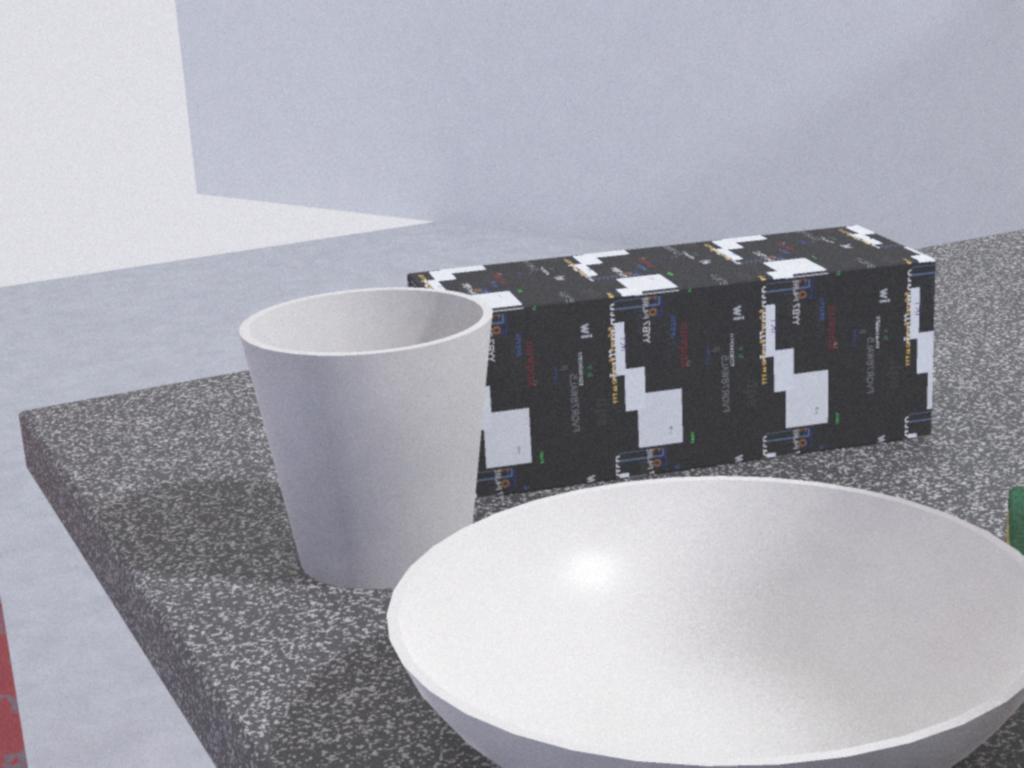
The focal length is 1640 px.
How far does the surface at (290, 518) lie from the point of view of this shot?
22.0 in
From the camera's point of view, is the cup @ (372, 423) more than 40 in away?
no
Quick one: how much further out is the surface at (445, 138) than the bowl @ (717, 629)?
183.4 in
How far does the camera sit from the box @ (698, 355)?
24.6 in
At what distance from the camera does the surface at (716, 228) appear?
181.2 in
